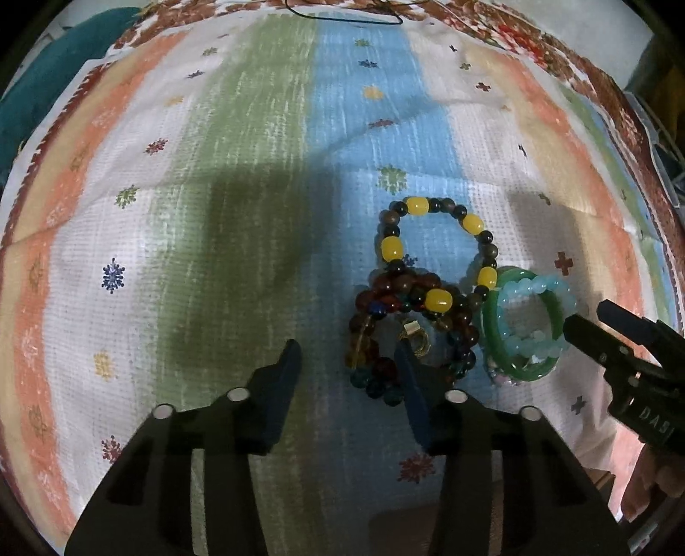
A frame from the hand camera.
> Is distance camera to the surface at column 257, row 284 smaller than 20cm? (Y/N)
Y.
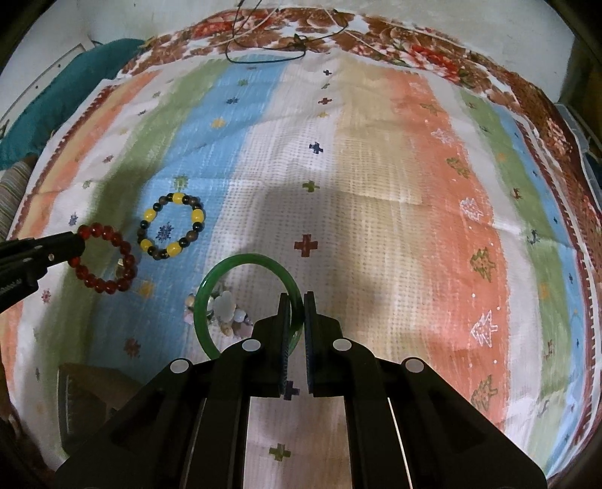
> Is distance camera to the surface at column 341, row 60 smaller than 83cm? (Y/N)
Y.
